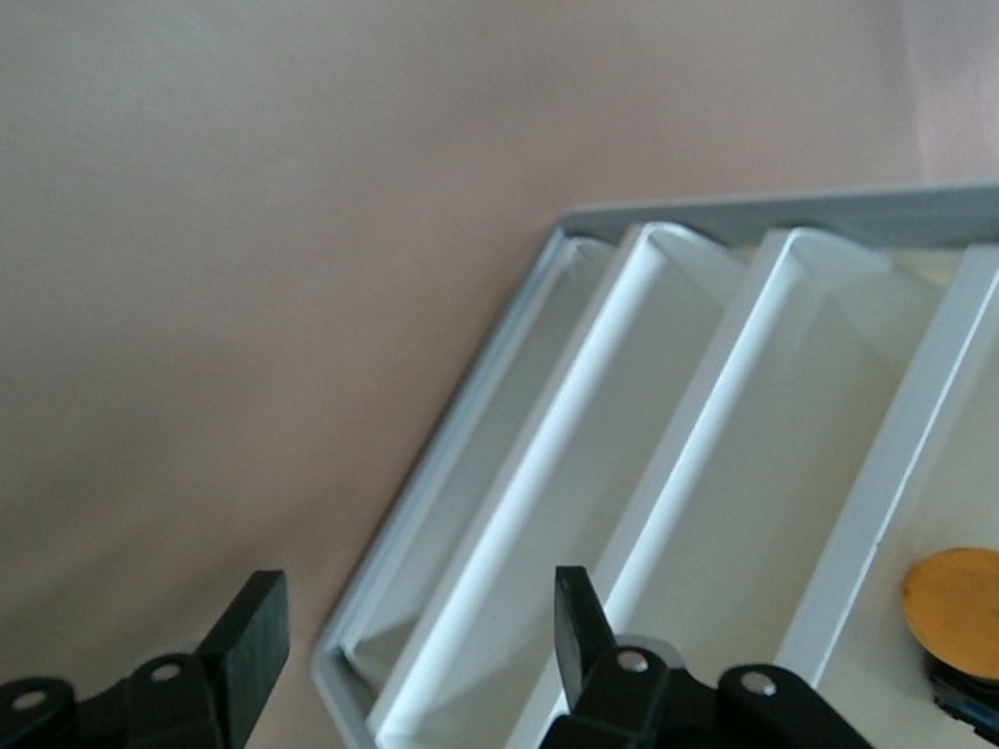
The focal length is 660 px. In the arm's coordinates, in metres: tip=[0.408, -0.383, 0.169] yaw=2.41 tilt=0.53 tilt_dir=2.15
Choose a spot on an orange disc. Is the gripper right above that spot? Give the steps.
Orange disc: pixel (952, 589)
Spot straight below the gripper: (261, 414)
Gap right in the image ~ 0.155 m
Gap up in the image ~ -0.022 m
Image right, in the arm's axes = (cos(yaw), sin(yaw)) = (cos(2.41), sin(2.41)) = (-0.744, 0.668)
Image up, in the arm's axes = (-sin(yaw), cos(yaw)) = (-0.668, -0.744)
Move = gap right * image right + gap up * image up = 0.155 * (-0.744, 0.668) + (-0.022) * (-0.668, -0.744) = (-0.101, 0.120) m
Goal = tip + move = (0.408, -0.383) + (-0.101, 0.120) = (0.307, -0.263) m
Distance to move = sqrt((-0.101)**2 + 0.120**2) = 0.157 m
Lined up (within 0.02 m)? 0.157 >= 0.02, so no
